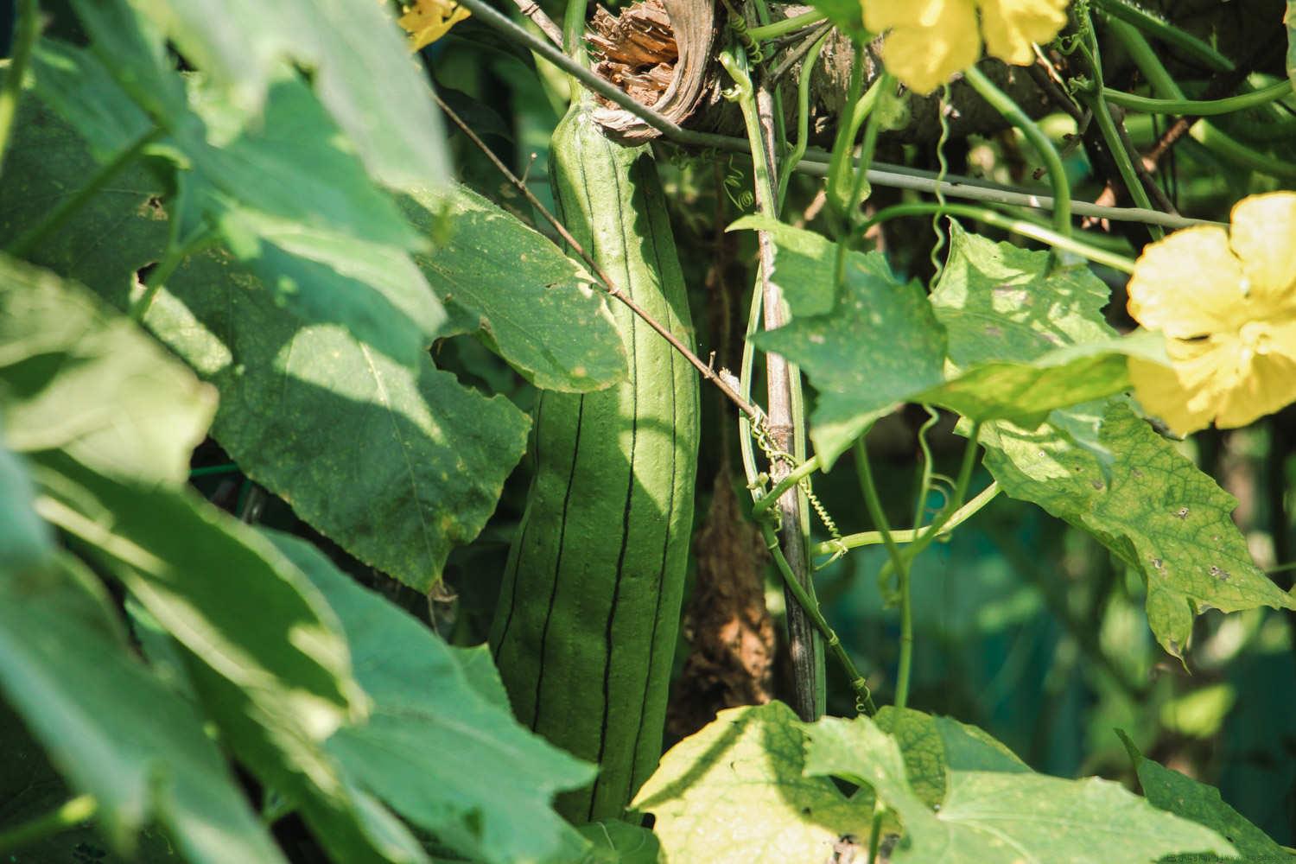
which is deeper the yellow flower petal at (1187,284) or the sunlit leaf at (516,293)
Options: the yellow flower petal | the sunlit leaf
the sunlit leaf
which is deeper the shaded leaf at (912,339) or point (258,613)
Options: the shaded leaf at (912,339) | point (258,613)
the shaded leaf at (912,339)
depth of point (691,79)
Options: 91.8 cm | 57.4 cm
91.8 cm
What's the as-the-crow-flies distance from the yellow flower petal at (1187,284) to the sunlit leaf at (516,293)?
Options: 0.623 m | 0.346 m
0.346 m
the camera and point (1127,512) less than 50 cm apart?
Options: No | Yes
No
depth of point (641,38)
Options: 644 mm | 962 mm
962 mm
